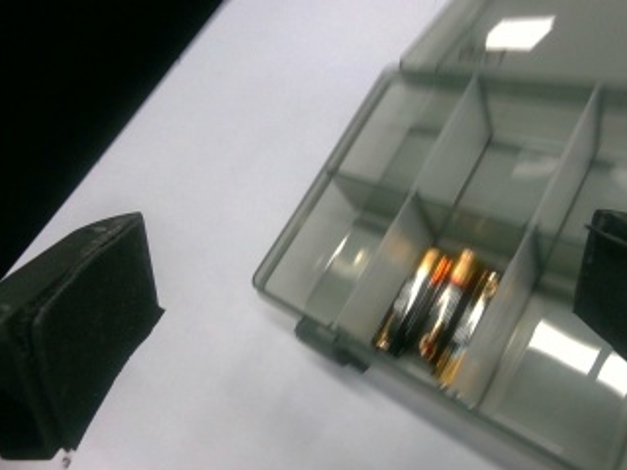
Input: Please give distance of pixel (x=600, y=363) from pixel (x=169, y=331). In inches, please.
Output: Approximately 8.7in.
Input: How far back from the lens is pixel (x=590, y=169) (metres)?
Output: 0.183m.
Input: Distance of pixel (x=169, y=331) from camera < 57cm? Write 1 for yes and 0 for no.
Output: 1
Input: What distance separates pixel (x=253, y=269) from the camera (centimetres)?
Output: Depth: 25.1cm.
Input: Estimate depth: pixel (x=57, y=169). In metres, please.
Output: That's 0.442m.
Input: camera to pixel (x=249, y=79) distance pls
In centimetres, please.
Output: Roughly 35.1cm from the viewpoint.
